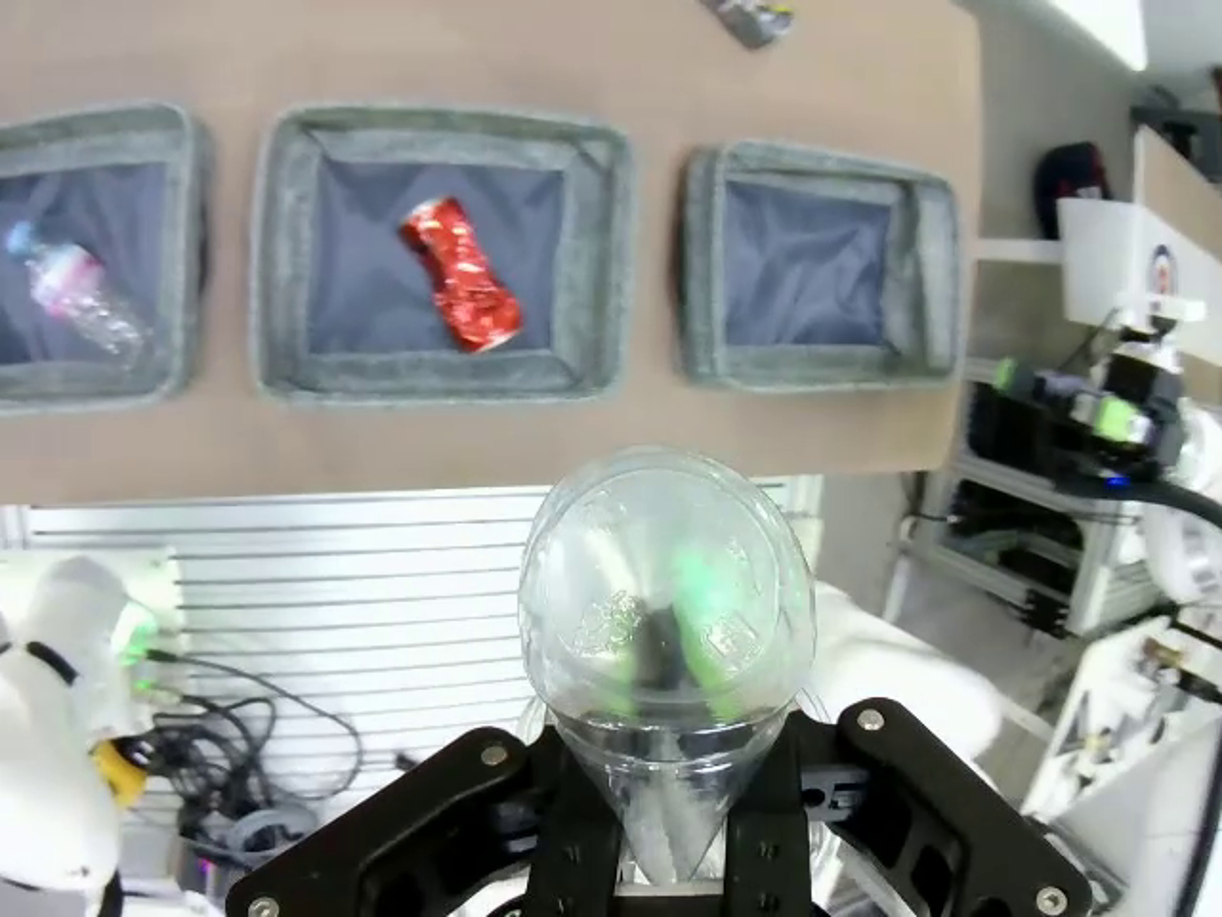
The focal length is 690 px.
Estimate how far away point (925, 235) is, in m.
0.637
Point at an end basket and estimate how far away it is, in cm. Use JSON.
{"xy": [96, 381], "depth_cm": 45.6}
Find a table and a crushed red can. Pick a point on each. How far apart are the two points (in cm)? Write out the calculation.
Table: pixel (380, 48), depth ≈ 47.7 cm
Crushed red can: pixel (461, 277), depth ≈ 51.3 cm
Difference across the image ≈ 21.5 cm
Depth difference = 51.3 - 47.7 = 3.6 cm
Straight-line distance = √(difference across the image² + depth difference²) = √(21.5² + 3.6²) = 21.8 cm
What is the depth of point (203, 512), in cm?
64.9
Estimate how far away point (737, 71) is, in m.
0.589
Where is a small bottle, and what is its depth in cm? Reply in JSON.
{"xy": [73, 298], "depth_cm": 39.9}
